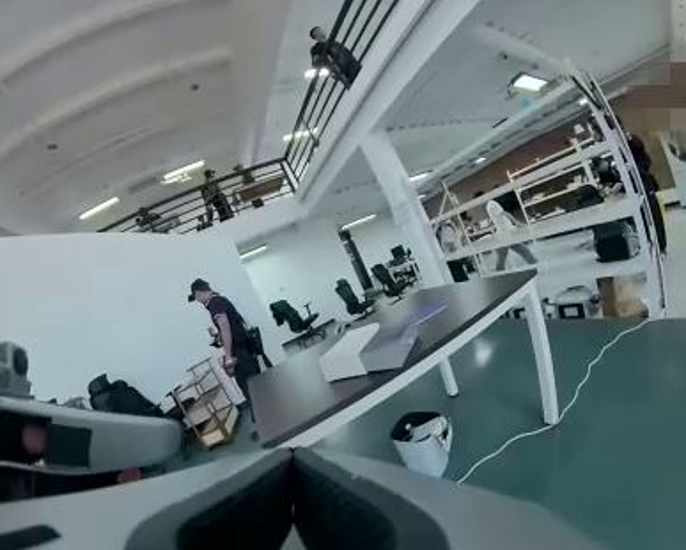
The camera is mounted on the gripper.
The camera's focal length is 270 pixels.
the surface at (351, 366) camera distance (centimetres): 78
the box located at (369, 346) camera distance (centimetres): 81
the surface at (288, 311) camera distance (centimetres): 539
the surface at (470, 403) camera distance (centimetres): 156
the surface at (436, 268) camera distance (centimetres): 312
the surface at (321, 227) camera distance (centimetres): 650
